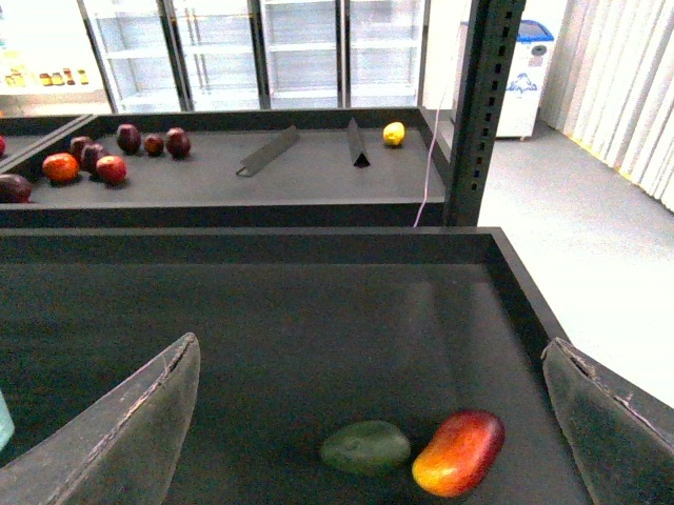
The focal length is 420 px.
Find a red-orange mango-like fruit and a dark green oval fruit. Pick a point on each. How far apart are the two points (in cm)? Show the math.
Red-orange mango-like fruit: pixel (459, 452), depth: about 44.2 cm
Dark green oval fruit: pixel (365, 448), depth: about 45.3 cm
Gap in the image plane: about 9.9 cm
Depth gap = 45.3 - 44.2 = 1.1 cm
Total distance = sqrt(gap in the image plane^2 + depth gap^2) = sqrt(9.9^2 + 1.1^2) = 10.0 cm
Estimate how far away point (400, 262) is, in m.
0.816
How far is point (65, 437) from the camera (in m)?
0.067
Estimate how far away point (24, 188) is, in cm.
105.1
